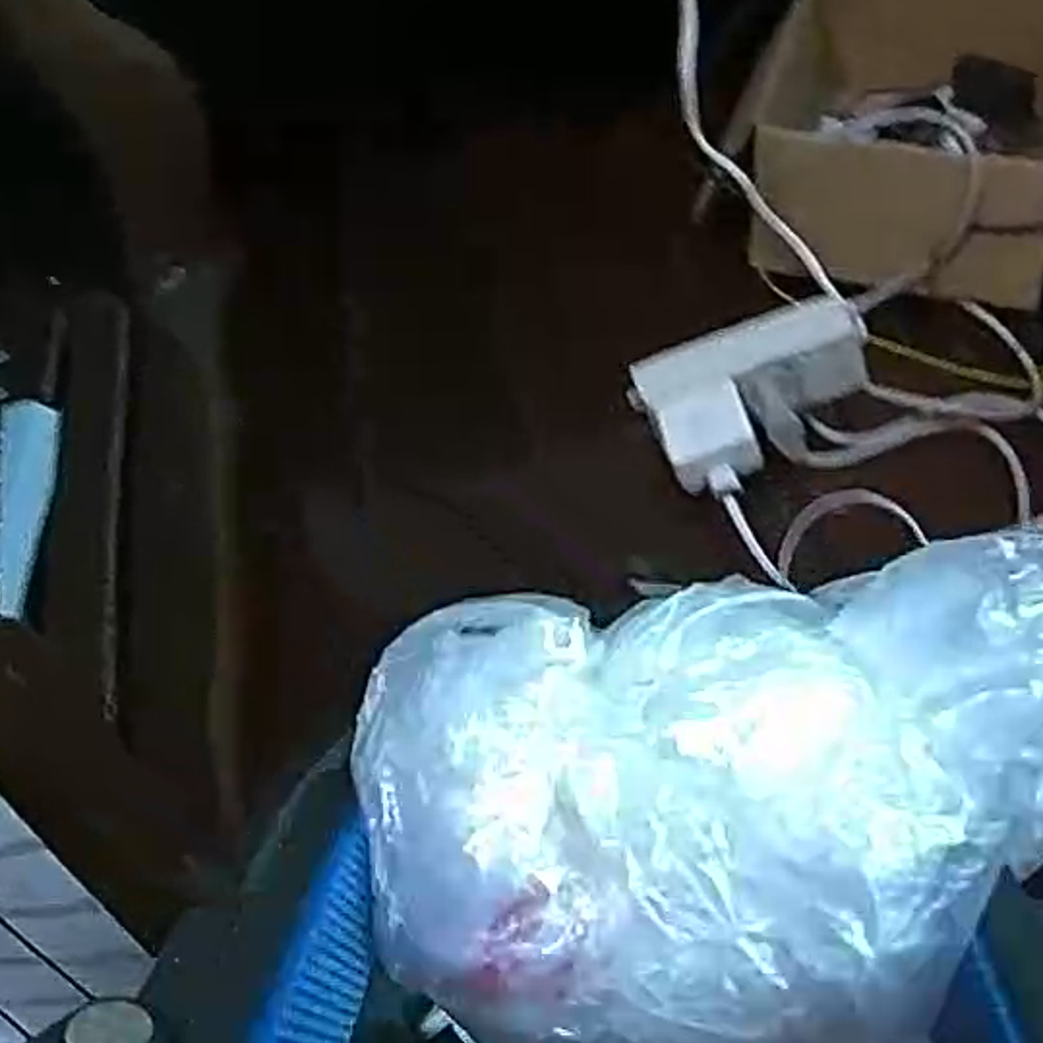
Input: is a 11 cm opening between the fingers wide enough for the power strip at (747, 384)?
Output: Yes.
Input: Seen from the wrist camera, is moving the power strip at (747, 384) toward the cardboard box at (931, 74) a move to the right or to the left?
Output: Right.
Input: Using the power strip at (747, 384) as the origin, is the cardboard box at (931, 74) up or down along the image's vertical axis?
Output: Up.
